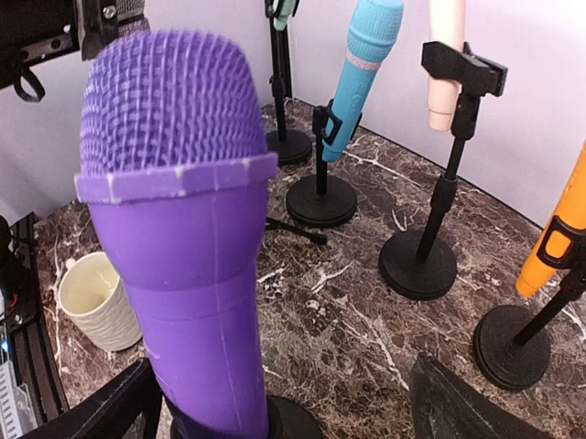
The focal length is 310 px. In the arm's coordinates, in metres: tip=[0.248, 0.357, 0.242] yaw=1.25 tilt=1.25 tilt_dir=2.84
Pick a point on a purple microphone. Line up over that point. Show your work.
Purple microphone: at (178, 165)
Spot straight below the gripper: below the picture
Error right in the picture ≈ -0.015 m
Error up in the picture ≈ 0.013 m
Picture right, in the arm's axes = (cos(yaw), sin(yaw)) = (cos(1.25), sin(1.25)) = (0.315, 0.949)
Picture up, in the arm's axes = (-sin(yaw), cos(yaw)) = (-0.949, 0.315)
Move = error right × picture right + error up × picture up = -0.015 × (0.315, 0.949) + 0.013 × (-0.949, 0.315) = (-0.017, -0.010) m
Goal = tip + move = (0.248, 0.357) + (-0.017, -0.010) = (0.231, 0.347) m
Distance to move = √((-0.017)² + (-0.010)²) = 0.01972 m
Lined up already (within 0.02 m)? 0.01972 < 0.02, so yes
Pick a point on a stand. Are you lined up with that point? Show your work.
Stand: at (417, 265)
Spot straight below the gripper: below the picture
Error right in the picture ≈ 0.159 m
Error up in the picture ≈ 0.199 m
Picture right, in the arm's axes = (cos(yaw), sin(yaw)) = (cos(1.25), sin(1.25)) = (0.315, 0.949)
Picture up, in the arm's axes = (-sin(yaw), cos(yaw)) = (-0.949, 0.315)
Move = error right × picture right + error up × picture up = 0.159 × (0.315, 0.949) + 0.199 × (-0.949, 0.315) = (-0.139, 0.214) m
Goal = tip + move = (0.248, 0.357) + (-0.139, 0.214) = (0.109, 0.571) m
Distance to move = √((-0.139)² + 0.214²) = 0.255 m
Lined up (within 0.02 m)? 0.255 ≥ 0.02, so no
